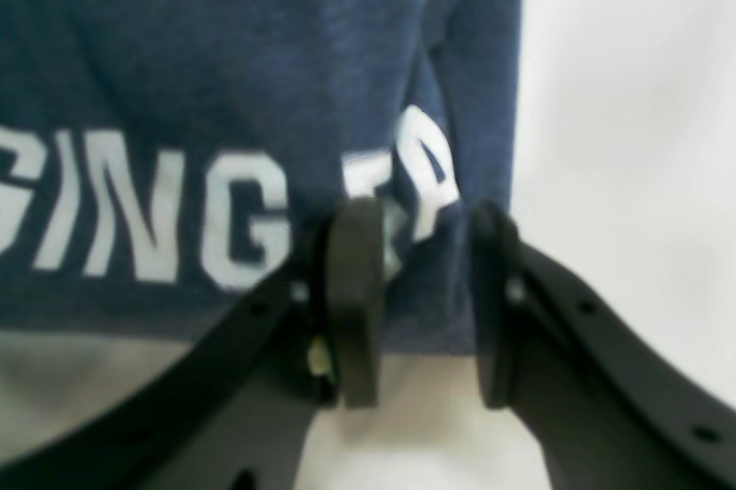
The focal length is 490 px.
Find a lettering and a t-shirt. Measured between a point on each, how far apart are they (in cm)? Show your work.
Lettering: pixel (74, 200), depth ≈ 12.7 cm
T-shirt: pixel (119, 47), depth ≈ 13.3 cm
Difference in the image plane ≈ 4.4 cm
Depth difference = 13.3 - 12.7 = 0.6 cm
Distance = √(difference in the image plane² + depth difference²) = √(4.4² + 0.6²) = 4.4 cm
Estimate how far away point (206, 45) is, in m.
0.133
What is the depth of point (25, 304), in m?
0.126
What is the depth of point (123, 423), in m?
0.058
